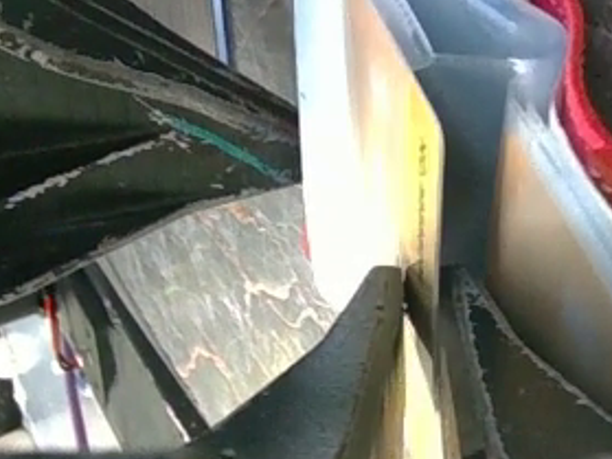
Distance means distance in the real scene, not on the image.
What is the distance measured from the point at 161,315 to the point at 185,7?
19.2 centimetres

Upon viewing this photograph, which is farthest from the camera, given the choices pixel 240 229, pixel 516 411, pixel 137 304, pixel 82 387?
pixel 82 387

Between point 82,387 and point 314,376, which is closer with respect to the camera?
point 314,376

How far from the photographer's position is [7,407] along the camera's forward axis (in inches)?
42.84

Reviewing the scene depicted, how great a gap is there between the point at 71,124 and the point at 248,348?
14.3 centimetres

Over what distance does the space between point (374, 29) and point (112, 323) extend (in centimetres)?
37.8

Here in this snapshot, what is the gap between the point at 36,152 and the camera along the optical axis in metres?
0.18

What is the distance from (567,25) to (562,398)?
0.06 metres

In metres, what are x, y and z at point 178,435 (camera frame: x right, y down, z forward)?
(-0.054, 0.090, 0.431)

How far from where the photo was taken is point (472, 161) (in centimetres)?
12.8

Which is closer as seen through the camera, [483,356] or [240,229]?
[483,356]

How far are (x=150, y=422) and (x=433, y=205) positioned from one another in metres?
0.37

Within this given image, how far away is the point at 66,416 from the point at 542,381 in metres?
0.71

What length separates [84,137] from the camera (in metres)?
0.18

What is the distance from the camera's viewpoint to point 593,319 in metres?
0.11

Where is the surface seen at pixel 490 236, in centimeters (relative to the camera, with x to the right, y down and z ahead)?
(2.7, 0.1, 13.4)

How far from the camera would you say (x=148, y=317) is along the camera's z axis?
421 mm

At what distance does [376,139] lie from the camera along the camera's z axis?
147 mm

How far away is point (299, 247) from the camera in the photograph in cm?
24.4

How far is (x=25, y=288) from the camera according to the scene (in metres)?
0.19

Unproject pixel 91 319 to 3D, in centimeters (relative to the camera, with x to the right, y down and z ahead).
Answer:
(-10.5, 4.4, 49.3)

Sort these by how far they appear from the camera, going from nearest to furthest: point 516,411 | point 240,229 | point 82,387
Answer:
point 516,411 < point 240,229 < point 82,387

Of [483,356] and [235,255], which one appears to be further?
[235,255]
